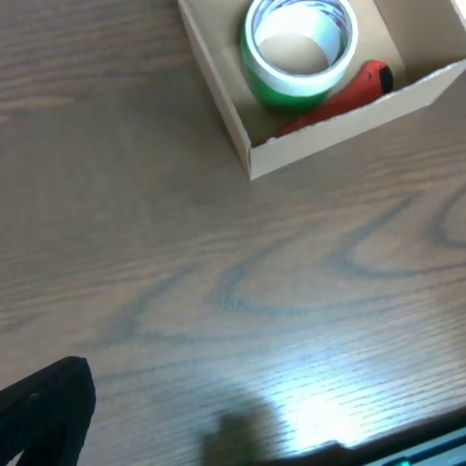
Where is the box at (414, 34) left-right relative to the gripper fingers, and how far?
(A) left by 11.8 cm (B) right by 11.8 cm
B
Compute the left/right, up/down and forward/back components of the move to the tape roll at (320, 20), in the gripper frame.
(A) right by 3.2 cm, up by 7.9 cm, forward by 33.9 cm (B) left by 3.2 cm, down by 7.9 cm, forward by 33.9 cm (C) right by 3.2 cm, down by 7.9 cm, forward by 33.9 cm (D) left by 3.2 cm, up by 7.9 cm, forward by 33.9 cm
A
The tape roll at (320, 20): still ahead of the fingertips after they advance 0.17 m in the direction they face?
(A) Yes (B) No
A
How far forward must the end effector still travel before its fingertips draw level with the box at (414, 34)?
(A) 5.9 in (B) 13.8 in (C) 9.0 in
B
